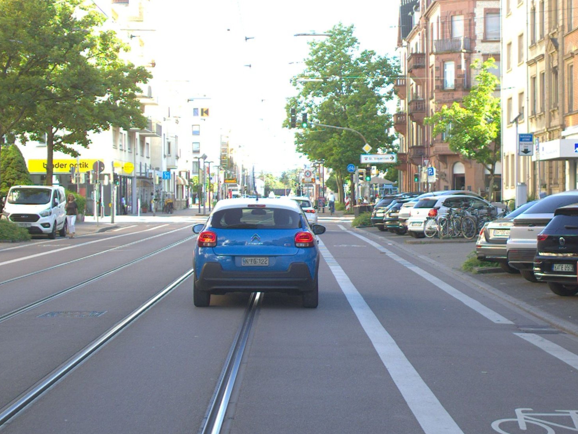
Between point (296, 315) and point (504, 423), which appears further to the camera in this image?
point (296, 315)

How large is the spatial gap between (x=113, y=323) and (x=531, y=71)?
5860 centimetres

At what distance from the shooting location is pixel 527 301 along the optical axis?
20158 mm

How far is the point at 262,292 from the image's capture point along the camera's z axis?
17.5m

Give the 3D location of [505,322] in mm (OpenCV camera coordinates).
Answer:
(2726, 1321, 16978)

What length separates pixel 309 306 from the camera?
1853 cm

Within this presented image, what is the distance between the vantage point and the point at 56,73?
46.6m

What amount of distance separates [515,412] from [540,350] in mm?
4140

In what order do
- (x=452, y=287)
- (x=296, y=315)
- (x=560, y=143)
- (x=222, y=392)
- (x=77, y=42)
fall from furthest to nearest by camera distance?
(x=560, y=143)
(x=77, y=42)
(x=452, y=287)
(x=296, y=315)
(x=222, y=392)

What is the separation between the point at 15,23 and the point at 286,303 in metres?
27.1

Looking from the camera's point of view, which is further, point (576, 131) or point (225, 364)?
point (576, 131)

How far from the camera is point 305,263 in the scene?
17428mm

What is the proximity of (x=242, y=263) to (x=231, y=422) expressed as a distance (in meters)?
8.37

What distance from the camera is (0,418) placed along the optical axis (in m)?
9.35

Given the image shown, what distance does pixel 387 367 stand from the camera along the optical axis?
12.1 m

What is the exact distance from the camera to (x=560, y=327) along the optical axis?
655 inches

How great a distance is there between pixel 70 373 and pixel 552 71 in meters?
56.4

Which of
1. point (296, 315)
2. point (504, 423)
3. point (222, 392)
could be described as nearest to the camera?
point (504, 423)

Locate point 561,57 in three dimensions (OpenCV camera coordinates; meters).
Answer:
(12.70, -7.36, 62.76)

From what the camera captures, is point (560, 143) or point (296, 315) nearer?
point (296, 315)

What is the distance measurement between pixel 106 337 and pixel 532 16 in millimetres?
59746

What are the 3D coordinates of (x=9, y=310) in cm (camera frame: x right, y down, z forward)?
(-371, 123, 1803)

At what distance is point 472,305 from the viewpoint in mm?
19686
